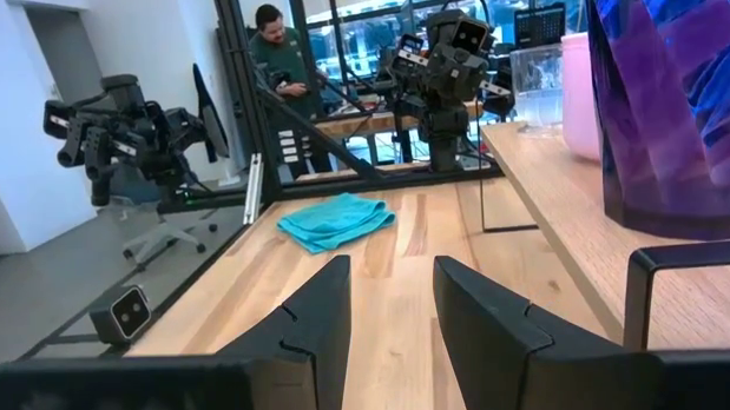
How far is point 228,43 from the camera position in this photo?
71.8 cm

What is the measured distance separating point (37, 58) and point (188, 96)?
1319mm

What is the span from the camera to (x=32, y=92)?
3.50 metres

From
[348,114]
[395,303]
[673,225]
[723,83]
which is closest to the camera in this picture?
[723,83]

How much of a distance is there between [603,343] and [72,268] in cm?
366.1

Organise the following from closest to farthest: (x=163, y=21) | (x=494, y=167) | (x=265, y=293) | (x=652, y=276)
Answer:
(x=652, y=276), (x=265, y=293), (x=494, y=167), (x=163, y=21)

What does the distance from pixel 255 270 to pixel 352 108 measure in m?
1.64

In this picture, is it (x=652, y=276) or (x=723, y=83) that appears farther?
(x=723, y=83)

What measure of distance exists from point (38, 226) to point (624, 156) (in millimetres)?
4451

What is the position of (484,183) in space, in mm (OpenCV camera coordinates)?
(223, -41, 718)

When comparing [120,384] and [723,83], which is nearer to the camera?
[120,384]

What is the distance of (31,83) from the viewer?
11.463 feet

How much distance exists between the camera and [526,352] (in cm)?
6.1

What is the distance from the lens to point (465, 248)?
1.630ft

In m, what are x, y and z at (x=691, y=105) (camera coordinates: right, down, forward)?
(0.129, -0.039, 0.150)

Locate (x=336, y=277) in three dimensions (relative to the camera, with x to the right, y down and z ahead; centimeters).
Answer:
(-0.6, 1.6, 8.7)

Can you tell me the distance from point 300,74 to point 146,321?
198.9 cm

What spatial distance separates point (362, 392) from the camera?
304 millimetres

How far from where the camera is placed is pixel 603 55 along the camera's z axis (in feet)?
0.57

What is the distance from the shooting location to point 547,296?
379mm

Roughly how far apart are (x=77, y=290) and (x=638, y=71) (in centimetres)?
318.9

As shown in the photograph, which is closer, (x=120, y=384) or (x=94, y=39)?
(x=120, y=384)

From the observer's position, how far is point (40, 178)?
136.91 inches
